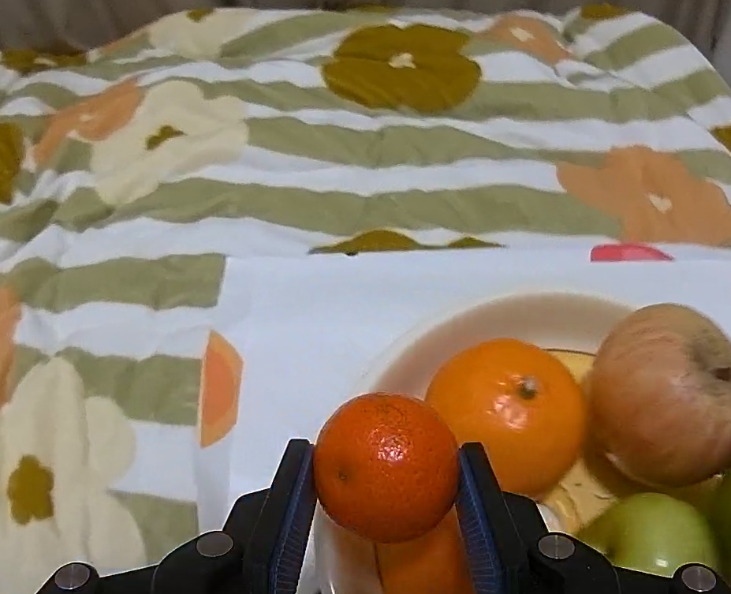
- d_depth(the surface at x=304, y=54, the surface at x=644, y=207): 269 millimeters.
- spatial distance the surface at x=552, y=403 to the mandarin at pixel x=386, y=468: 76 millimeters.
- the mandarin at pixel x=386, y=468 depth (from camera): 100 millimeters.
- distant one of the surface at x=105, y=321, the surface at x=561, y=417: The surface at x=105, y=321.
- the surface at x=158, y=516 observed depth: 372 millimeters.
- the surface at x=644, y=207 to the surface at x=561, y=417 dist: 530 millimeters.
